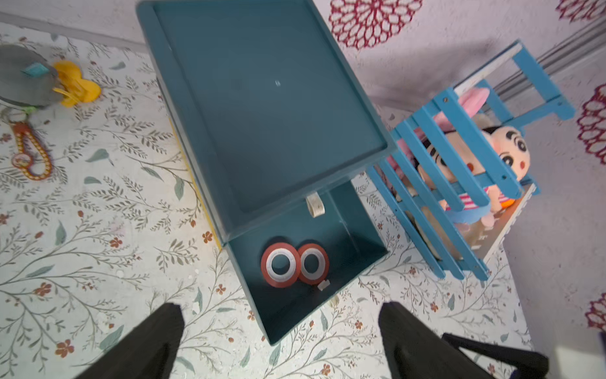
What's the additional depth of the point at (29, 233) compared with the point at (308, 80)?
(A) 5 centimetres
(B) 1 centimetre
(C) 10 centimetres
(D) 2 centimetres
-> (A) 5 centimetres
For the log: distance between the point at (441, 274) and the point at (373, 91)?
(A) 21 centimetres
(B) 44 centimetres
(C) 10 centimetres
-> (B) 44 centimetres
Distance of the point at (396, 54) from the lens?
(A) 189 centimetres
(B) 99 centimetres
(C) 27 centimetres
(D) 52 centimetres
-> (D) 52 centimetres
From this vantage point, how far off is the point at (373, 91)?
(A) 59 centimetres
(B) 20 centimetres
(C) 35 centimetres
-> (A) 59 centimetres
